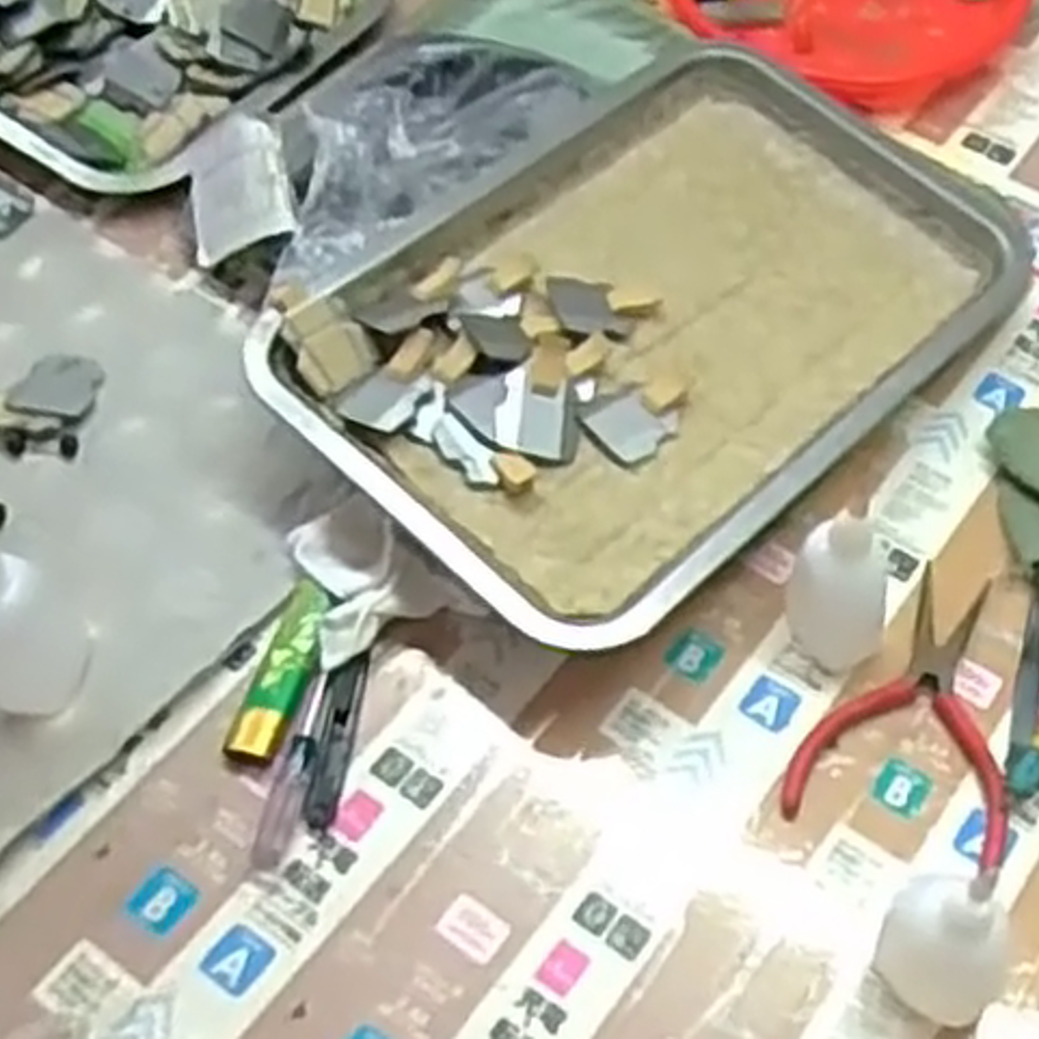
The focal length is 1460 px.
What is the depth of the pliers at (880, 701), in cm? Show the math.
Edge pixels: (989, 581), (989, 879)
Physical size parallel to the image plane ≈ 11.7 cm
Size in the image = 879 - 581 = 298 px
Distance from the camera = focal length · physical size / size in the image = 1460 · 11.7 / 298 = 57.3 cm
